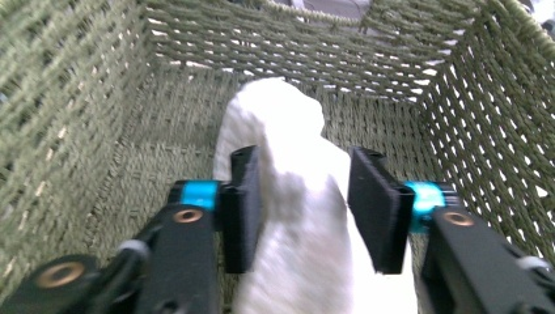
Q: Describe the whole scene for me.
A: A gripper with two black fingers, each with a blue band, is reaching into a green woven basket. A crumpled white item that looks like cloth or tissue sits between the fingers. The rest of the basket that's in view looks empty.
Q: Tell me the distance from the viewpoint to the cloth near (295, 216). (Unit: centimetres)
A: 10.8 cm
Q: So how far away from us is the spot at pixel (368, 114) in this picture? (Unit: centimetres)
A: 27.1 cm
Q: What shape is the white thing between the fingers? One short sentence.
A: It's an irregular, crumpled shape that rises to a rounded peak.
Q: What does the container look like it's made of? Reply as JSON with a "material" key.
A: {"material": "woven cord or rope-like fiber"}
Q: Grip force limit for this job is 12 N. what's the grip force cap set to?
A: 12 N
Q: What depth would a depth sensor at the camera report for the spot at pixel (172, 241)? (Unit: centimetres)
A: 6.0 cm
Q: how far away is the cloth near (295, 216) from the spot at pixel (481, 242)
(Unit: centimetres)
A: 6.0 cm
